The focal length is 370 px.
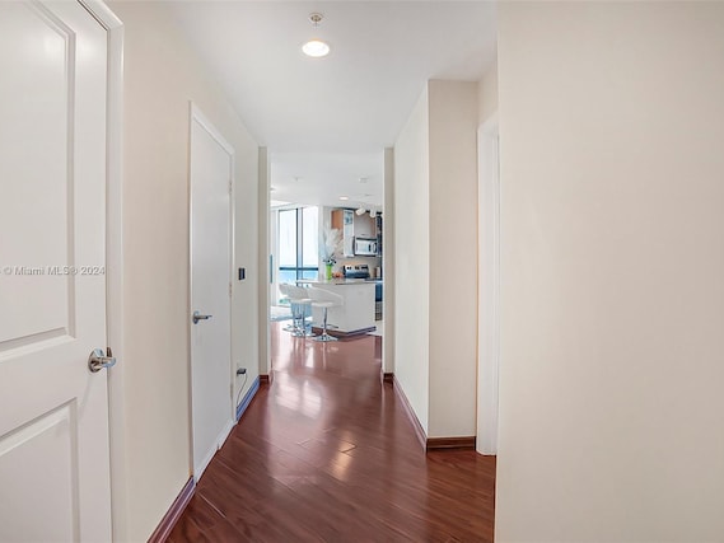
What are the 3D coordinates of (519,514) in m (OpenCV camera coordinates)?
(0.52, 0.80, 1.23)

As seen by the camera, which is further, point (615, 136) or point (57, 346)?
point (57, 346)

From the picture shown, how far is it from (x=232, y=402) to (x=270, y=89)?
2298 mm

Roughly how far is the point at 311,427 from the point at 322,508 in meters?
0.95

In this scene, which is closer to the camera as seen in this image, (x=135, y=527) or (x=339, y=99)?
(x=135, y=527)

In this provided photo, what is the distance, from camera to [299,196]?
744cm

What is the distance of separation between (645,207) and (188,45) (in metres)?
2.19

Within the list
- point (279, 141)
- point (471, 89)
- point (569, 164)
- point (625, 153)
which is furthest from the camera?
point (279, 141)

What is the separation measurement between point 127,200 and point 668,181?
1.57 m

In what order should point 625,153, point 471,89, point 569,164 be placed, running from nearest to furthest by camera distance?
1. point 625,153
2. point 569,164
3. point 471,89

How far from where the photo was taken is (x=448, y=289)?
8.25ft

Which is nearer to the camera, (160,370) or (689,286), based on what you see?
(689,286)

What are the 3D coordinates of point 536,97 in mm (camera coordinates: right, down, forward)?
(529, -531, 1144)

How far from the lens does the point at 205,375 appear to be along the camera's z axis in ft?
7.25

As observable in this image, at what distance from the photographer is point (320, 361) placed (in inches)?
188

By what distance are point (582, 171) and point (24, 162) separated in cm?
140

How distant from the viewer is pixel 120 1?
50.9 inches

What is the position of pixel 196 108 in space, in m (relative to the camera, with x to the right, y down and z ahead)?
(-0.92, -0.91, 2.02)

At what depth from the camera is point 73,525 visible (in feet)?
3.56

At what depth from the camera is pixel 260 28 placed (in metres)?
1.84

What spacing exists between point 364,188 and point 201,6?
5117 mm

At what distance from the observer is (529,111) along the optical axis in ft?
3.88

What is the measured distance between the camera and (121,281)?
1.29 metres
